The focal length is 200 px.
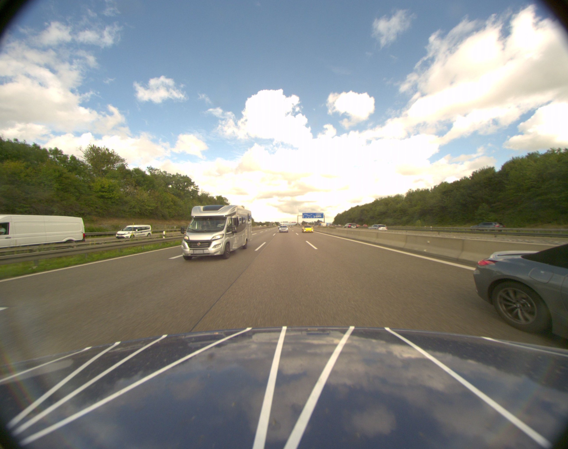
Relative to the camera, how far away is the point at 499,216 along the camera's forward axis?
4570 centimetres

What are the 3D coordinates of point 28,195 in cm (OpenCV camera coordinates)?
(-2887, -351, 2243)

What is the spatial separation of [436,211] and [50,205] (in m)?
91.8

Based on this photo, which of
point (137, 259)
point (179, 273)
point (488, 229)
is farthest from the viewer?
point (488, 229)

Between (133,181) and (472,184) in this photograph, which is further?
(472,184)

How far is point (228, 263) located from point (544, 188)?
191 feet

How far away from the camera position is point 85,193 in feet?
99.6

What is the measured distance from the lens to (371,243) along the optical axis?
1487 cm

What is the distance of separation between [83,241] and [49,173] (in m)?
18.2

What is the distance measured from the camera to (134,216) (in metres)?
39.1

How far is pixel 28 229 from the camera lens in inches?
488

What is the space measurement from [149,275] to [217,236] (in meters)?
2.93

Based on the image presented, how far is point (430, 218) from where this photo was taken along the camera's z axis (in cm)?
6967

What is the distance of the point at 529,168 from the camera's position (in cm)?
3937

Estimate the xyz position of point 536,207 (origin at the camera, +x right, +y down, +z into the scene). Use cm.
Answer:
(5032, -384, 4000)

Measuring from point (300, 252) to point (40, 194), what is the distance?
1277 inches

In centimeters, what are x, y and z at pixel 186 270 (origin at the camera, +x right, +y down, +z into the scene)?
(-387, 173, 783)

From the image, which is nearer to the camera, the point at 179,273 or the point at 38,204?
the point at 179,273

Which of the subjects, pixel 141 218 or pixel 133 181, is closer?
pixel 141 218

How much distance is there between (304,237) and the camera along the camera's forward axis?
2261 cm

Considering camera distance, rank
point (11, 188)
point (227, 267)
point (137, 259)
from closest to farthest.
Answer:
1. point (227, 267)
2. point (137, 259)
3. point (11, 188)

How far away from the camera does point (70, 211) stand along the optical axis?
26.2 metres

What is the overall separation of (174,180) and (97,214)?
125 ft
